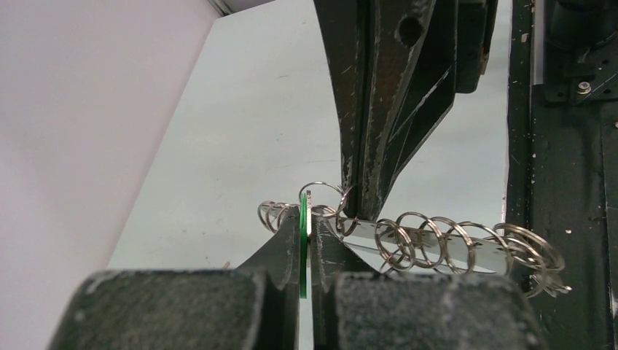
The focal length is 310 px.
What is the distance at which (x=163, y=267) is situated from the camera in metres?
0.569

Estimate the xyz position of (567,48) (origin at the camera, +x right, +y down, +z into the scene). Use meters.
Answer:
(0.311, -0.154, 0.377)

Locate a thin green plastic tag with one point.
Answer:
[303, 251]

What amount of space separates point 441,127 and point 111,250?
0.684 meters

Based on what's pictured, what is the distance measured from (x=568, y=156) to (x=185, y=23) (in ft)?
2.744

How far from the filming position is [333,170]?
481mm

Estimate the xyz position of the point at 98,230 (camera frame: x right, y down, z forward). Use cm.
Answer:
(-43.7, 11.2, 63.9)

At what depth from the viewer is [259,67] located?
2.220 ft

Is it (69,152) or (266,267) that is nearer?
(266,267)

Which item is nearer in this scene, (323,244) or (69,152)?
(323,244)

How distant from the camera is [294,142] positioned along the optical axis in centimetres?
54.3

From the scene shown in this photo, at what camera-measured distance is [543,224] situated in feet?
1.076

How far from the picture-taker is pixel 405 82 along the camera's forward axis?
0.371 ft

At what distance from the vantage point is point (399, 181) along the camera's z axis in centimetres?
42.5

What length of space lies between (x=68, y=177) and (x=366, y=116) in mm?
673

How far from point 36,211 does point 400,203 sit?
622 millimetres

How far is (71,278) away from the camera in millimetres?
601

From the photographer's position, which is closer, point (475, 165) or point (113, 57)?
point (475, 165)
